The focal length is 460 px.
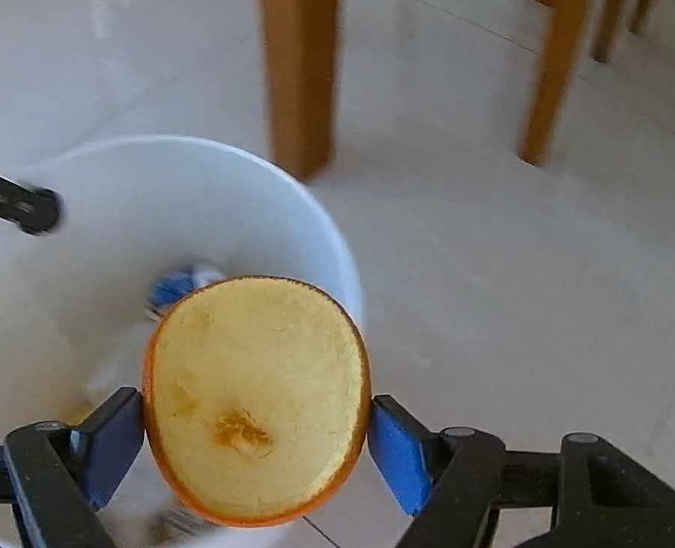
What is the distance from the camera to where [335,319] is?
122 millimetres

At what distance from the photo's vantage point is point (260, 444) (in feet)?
0.36

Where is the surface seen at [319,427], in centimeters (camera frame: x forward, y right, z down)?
(11.3, -0.4, 3.9)

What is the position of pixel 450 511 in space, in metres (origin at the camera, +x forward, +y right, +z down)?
(0.068, 0.020, 0.039)

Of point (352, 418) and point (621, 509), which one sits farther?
point (352, 418)

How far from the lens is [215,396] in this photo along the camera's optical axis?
0.370 feet

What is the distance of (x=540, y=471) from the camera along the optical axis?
83 mm

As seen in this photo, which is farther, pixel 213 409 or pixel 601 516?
pixel 213 409

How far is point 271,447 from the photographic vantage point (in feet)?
0.36

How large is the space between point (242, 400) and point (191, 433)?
1.6 centimetres

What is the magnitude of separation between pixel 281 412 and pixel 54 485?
2.38 inches

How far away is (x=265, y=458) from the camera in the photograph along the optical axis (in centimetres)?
11.0

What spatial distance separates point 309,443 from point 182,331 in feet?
0.14

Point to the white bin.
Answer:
[322, 217]

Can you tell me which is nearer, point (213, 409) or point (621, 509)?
point (621, 509)

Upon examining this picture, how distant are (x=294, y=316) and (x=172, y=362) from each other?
0.111 feet

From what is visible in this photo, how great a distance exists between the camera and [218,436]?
11.0 cm

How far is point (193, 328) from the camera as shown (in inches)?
4.59
